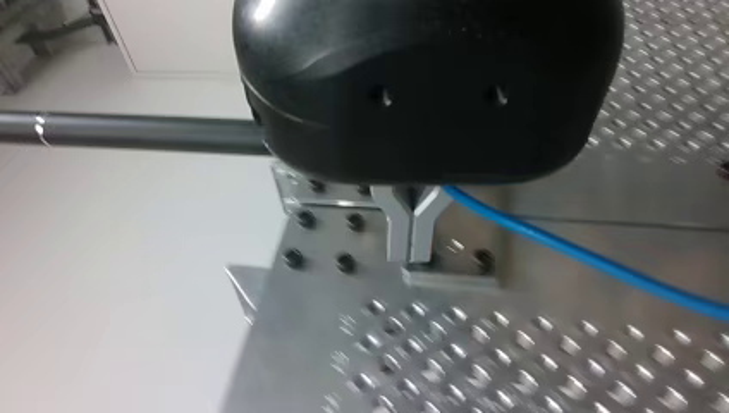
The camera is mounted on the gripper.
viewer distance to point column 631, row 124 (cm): 34.5
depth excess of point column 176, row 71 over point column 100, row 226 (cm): 40.6
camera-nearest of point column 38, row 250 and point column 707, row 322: point column 707, row 322
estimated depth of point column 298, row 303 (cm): 26.9
